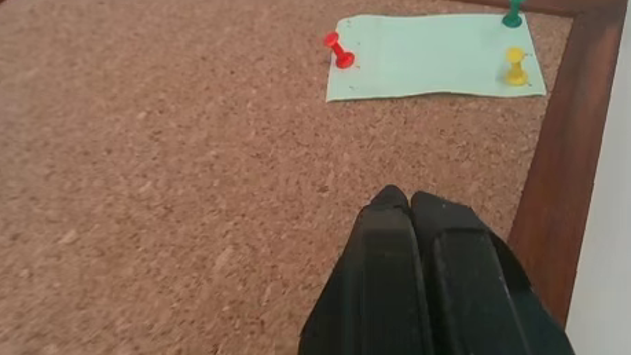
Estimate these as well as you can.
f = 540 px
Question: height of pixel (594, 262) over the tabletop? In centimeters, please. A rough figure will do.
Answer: 0 centimetres

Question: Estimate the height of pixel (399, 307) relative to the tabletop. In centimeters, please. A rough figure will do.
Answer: 8 centimetres

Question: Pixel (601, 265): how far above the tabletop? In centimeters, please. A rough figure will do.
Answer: 0 centimetres

